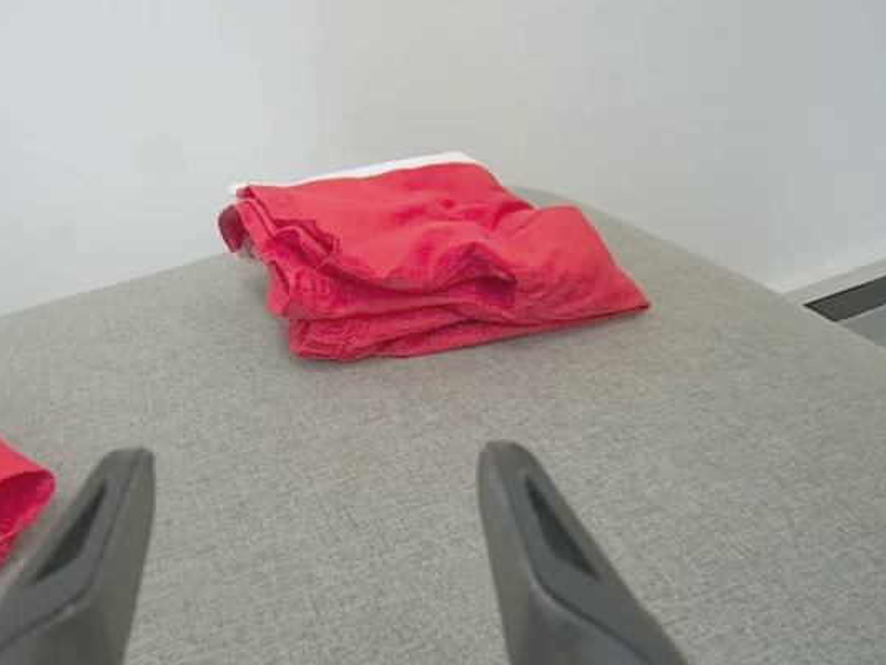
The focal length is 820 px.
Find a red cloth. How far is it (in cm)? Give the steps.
Location: (419, 263)
Opposite edges: (271, 278), (600, 236)
Size in pixels = √((600 - 271)² + (278 - 236)²) = 332 px
Real size ≈ 14.1 cm
Depth = focal length × real size / size in pixels = 820 × 14.1 / 332 = 34.8 cm
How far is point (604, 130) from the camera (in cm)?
72.2
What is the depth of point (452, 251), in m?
0.319
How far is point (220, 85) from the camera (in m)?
0.605
